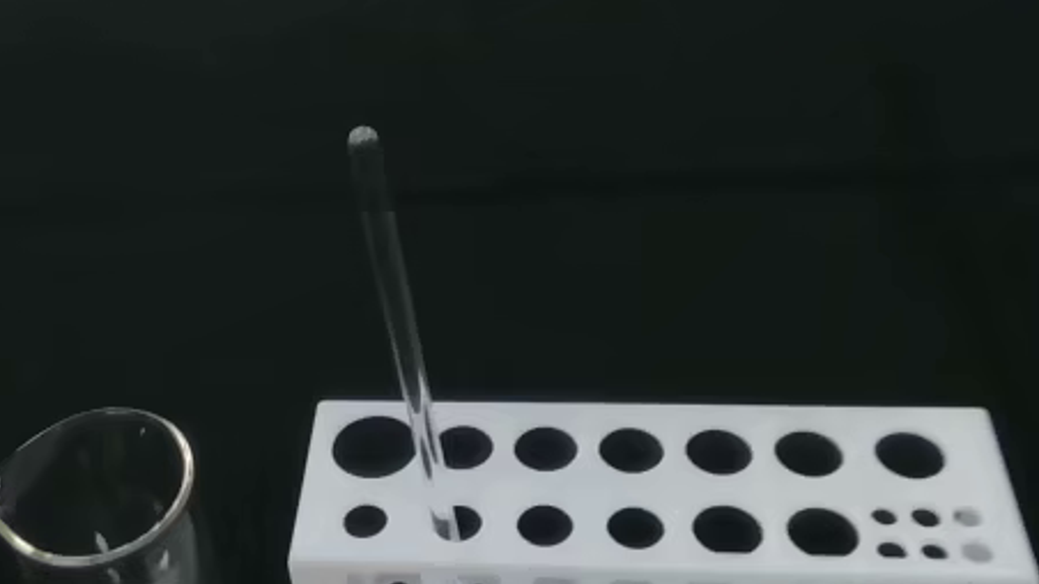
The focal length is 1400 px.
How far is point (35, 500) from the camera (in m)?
0.50
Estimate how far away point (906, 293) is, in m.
0.64
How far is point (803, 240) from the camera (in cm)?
67.6
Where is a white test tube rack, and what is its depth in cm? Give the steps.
Location: (658, 569)
Edge pixels: (288, 563), (1035, 563)
Apparent size = 1035 - 288 = 747 px
True size ~ 22.7 cm
Depth = focal length * true size / apparent size = 1400 * 22.7 / 747 = 42.5 cm
